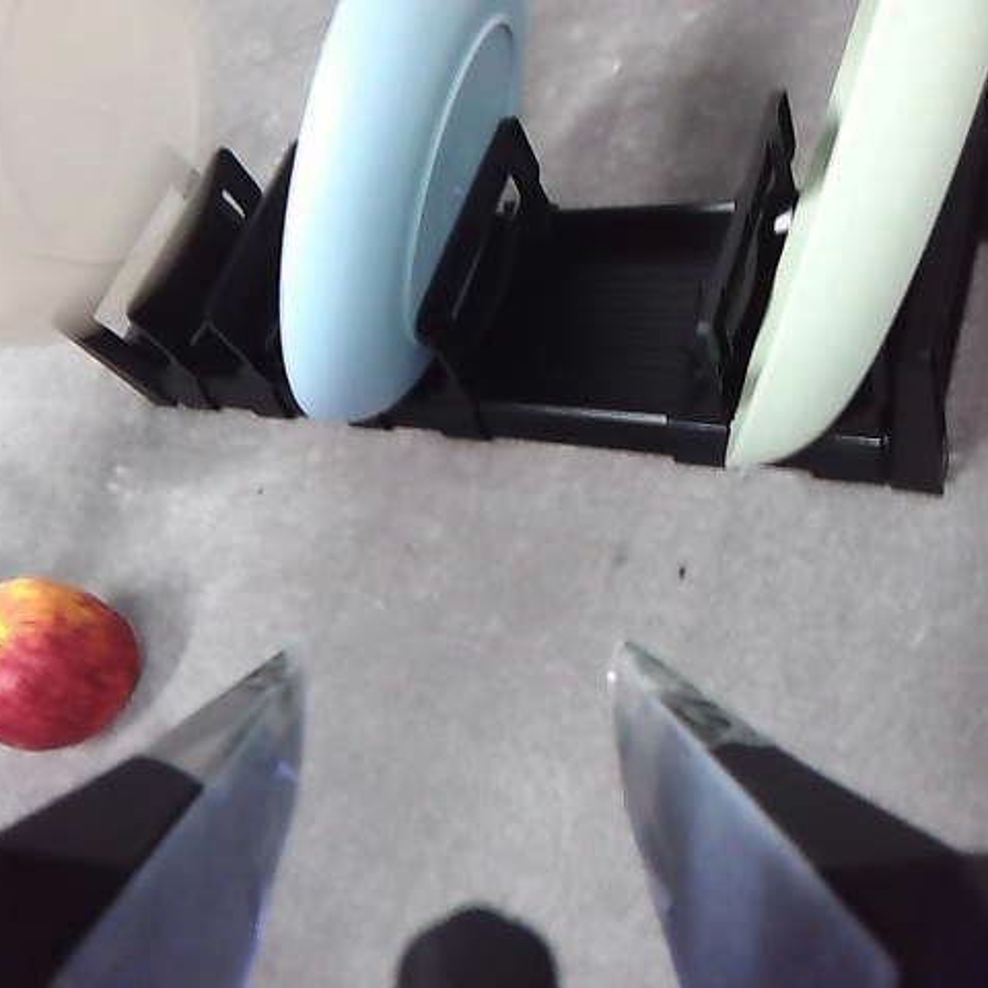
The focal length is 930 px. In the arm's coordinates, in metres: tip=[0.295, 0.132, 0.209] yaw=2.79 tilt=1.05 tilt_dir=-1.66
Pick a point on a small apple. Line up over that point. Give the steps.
Small apple: pixel (42, 661)
Going straight down, the gripper lands at: (715, 928)
Gap right in the image: about -0.248 m
Gap up in the image: about 0.107 m
Image right, in the arm's axes = (cos(yaw), sin(yaw)) = (cos(2.79), sin(2.79)) = (-0.939, 0.344)
Image up, in the arm's axes = (-sin(yaw), cos(yaw)) = (-0.344, -0.939)
Move = gap right * image right + gap up * image up = -0.248 * (-0.939, 0.344) + 0.107 * (-0.344, -0.939) = (0.196, -0.186) m
Goal = tip + move = (0.295, 0.132) + (0.196, -0.186) = (0.491, -0.054) m
Length of the move = sqrt(0.196^2 + (-0.186)^2) = 0.270 m
Lined up before moving (within 0.02 m)? 0.270 >= 0.02, so no
